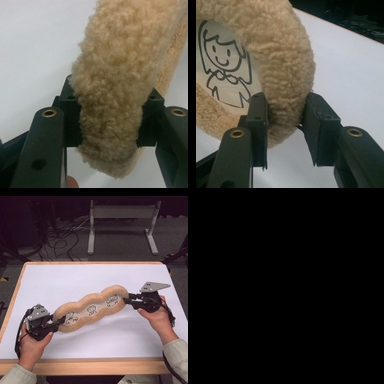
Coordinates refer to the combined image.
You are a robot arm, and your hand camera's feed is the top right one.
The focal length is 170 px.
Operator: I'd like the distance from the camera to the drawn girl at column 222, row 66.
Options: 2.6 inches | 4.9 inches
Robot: 4.9 inches
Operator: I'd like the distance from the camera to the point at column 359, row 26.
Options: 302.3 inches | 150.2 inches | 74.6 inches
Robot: 74.6 inches
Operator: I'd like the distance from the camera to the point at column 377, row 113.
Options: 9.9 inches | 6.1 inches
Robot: 9.9 inches
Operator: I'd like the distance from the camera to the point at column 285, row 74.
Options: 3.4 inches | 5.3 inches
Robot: 3.4 inches
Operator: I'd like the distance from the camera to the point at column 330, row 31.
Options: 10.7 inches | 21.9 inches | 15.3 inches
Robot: 15.3 inches
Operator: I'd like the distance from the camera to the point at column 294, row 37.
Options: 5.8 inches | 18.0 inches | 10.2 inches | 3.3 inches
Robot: 3.3 inches
